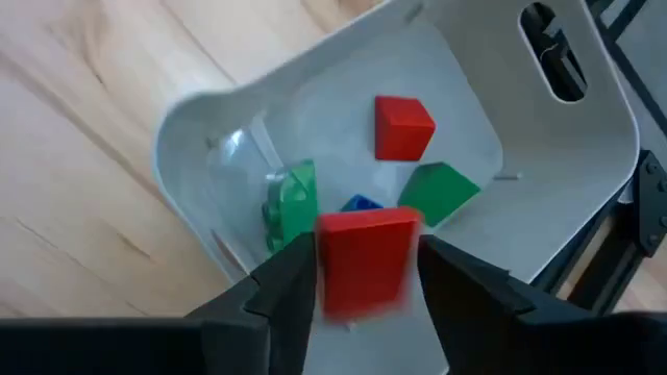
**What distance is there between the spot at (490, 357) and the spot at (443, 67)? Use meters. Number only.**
0.20

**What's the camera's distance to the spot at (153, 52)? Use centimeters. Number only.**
17

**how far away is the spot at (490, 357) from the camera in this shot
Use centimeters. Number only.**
6

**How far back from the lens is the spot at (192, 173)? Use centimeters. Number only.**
18

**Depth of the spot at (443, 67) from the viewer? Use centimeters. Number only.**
23

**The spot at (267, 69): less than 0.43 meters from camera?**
yes

